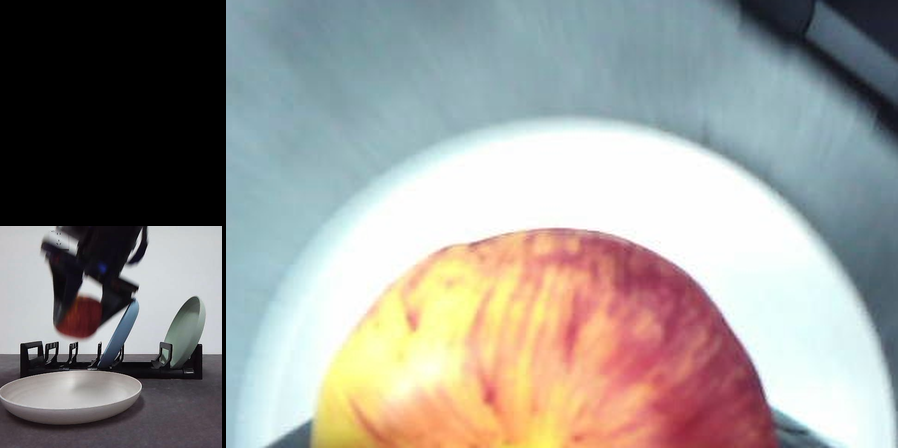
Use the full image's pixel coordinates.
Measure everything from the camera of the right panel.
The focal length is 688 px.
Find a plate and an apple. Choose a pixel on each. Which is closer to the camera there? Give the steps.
Plate: at (815, 308), depth ≈ 23.0 cm
Apple: at (547, 437), depth ≈ 9.2 cm
Compare the depths: 9.2 < 23.0
Closer: apple
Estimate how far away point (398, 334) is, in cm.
9.7
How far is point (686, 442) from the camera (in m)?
0.09
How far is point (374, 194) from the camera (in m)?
0.27
